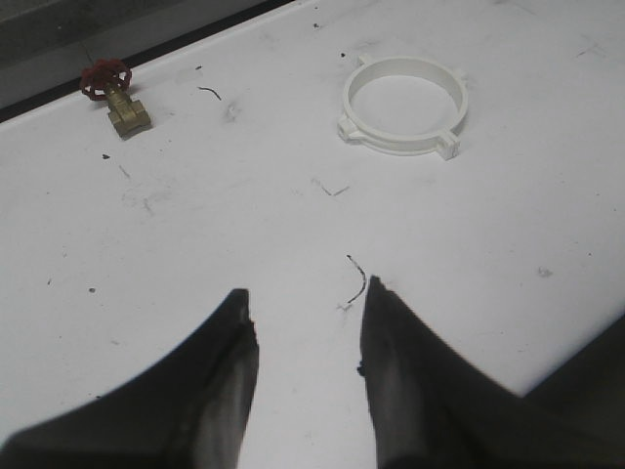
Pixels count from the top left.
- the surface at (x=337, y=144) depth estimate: 0.453 m
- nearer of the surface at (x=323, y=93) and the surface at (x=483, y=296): the surface at (x=483, y=296)
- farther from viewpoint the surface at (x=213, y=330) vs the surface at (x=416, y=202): the surface at (x=416, y=202)
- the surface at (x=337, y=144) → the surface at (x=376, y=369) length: 0.361 m
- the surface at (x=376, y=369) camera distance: 0.106 m
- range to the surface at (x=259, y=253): 0.388 m
